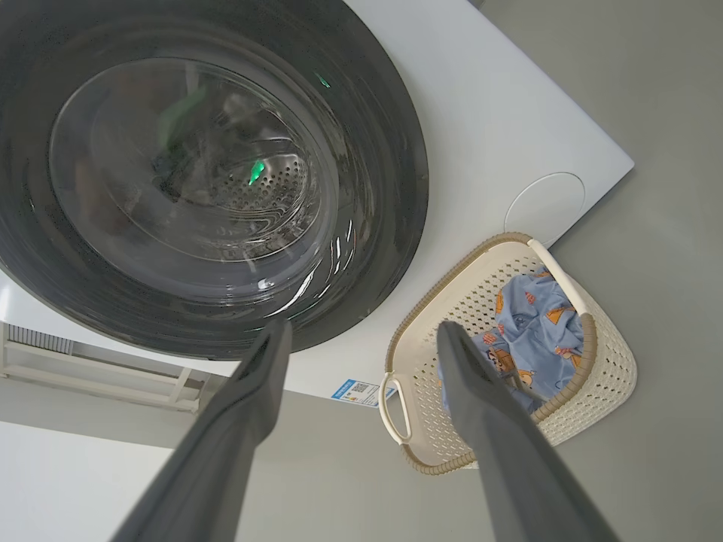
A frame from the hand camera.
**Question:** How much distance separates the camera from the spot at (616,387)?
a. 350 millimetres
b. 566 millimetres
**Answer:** a.

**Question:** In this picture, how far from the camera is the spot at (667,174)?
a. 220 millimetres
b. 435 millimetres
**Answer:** b.

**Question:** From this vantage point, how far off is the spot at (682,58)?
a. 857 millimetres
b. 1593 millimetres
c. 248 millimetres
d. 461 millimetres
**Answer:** d.

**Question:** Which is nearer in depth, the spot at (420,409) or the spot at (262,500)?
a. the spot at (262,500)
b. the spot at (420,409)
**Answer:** b.

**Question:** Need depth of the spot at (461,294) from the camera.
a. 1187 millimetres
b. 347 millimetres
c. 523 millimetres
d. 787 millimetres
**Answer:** c.

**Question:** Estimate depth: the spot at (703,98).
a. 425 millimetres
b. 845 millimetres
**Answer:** a.

